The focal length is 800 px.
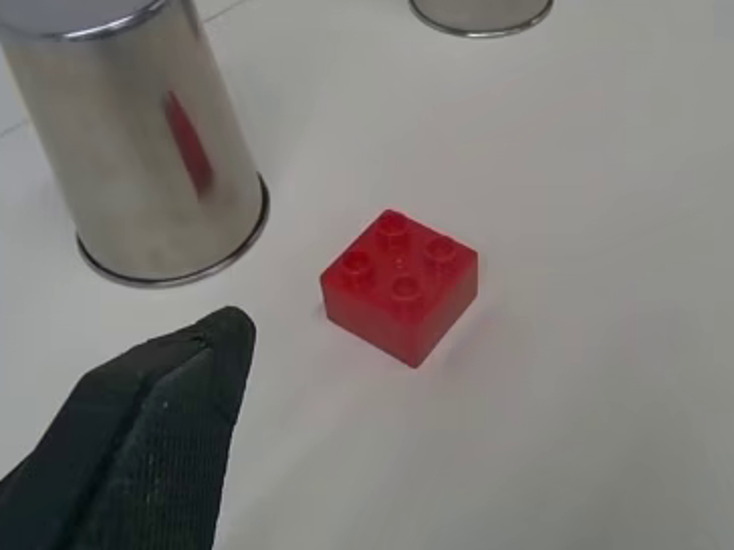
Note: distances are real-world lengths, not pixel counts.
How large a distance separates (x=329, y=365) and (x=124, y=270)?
6.9 cm

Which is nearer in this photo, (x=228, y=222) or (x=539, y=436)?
(x=539, y=436)

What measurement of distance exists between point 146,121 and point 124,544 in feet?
0.521

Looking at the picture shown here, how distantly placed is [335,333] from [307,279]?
2.2 centimetres

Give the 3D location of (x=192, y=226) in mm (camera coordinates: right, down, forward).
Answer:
(-49, -14, 235)

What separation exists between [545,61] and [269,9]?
117 mm

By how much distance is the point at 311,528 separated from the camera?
188 mm

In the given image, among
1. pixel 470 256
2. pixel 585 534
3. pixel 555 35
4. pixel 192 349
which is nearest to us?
pixel 192 349

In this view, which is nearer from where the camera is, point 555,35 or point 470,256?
point 470,256

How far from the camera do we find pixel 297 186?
263 millimetres

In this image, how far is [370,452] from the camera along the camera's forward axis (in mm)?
200

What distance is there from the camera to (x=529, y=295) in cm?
22.6

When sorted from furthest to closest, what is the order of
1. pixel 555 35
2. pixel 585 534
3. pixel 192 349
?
pixel 555 35
pixel 585 534
pixel 192 349

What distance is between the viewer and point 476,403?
0.205 meters

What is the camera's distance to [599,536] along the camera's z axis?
172mm

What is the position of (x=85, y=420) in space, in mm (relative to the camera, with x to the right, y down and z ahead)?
(-25, 13, 73)

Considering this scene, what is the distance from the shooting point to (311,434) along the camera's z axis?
0.205 metres

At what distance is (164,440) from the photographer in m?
0.077

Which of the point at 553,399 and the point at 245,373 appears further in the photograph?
the point at 553,399

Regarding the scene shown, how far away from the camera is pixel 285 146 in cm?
27.6

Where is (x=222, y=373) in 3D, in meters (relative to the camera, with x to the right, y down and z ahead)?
(-0.016, 0.011, 0.094)

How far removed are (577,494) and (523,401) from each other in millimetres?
30

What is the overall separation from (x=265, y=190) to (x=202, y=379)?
0.597 feet
